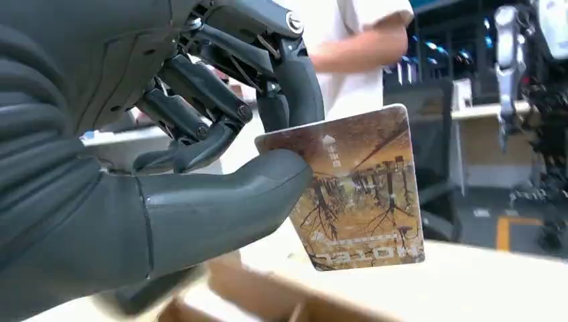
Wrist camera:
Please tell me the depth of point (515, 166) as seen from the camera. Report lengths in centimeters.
Close to 212.1 centimeters.
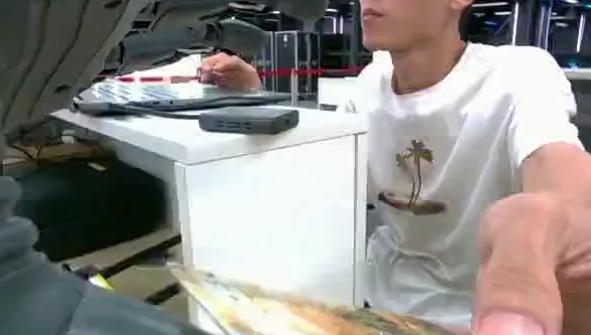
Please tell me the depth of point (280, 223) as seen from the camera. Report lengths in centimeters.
Close to 35.6 centimeters.
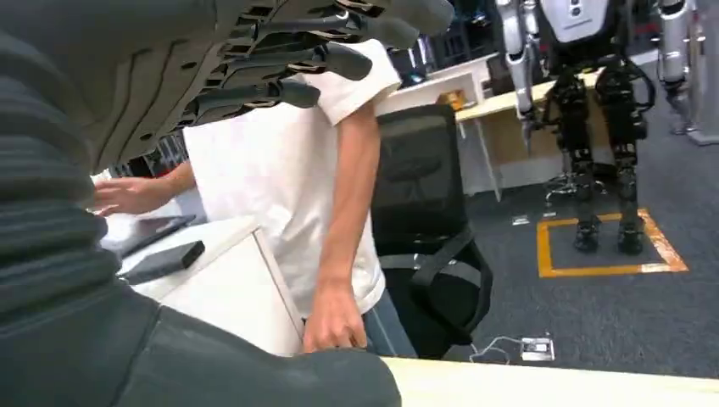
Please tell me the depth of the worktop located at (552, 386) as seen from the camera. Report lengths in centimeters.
Close to 40.1 centimeters.
